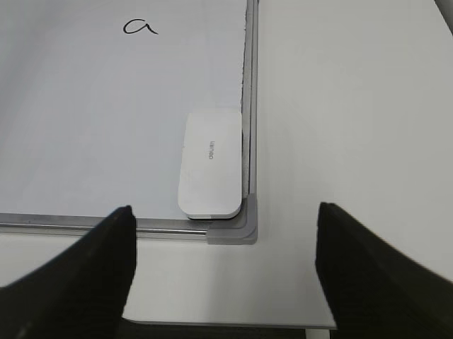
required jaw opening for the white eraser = 6 cm.
